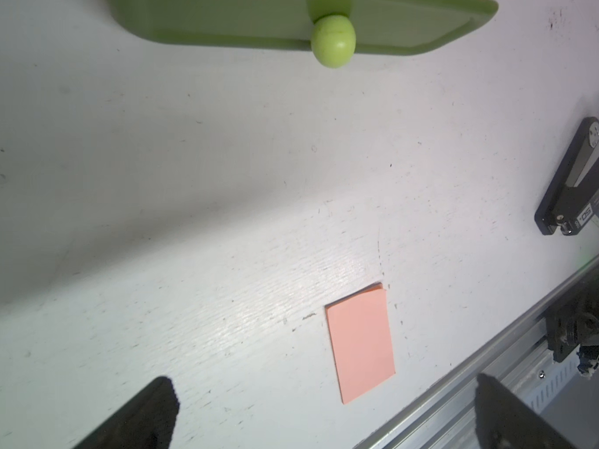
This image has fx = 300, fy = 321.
Right now, the round knob is 150 mm from the gripper tips.
